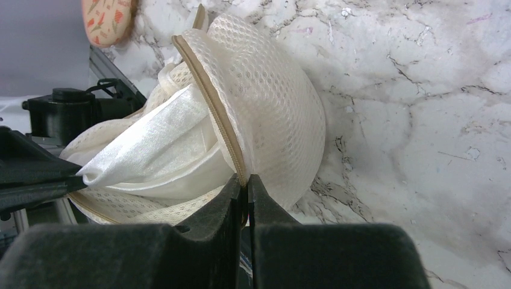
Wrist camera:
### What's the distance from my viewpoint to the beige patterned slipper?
45.0 cm

